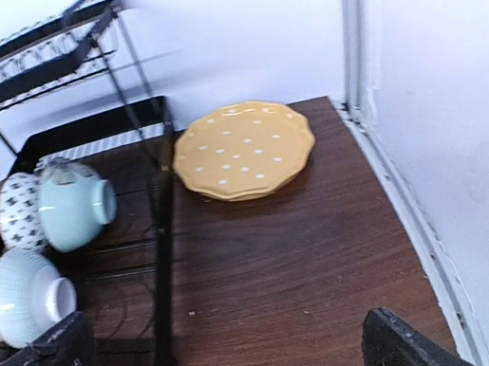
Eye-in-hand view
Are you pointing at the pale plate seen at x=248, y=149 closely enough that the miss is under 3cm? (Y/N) N
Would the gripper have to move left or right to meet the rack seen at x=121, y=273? For the rack seen at x=121, y=273, it's left.
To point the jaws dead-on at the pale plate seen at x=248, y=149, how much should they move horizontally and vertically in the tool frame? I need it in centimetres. Move the gripper 3.2cm right and 7.3cm down.
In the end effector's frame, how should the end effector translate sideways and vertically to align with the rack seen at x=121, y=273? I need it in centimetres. The gripper should go 12.1cm left and 17.0cm down.
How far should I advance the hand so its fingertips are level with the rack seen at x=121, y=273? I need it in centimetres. Close to 20.4cm.
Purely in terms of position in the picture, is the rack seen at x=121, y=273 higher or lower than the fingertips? In the picture, the rack seen at x=121, y=273 appears higher than the fingertips.
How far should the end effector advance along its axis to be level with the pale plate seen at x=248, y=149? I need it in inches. It's 13.8in.
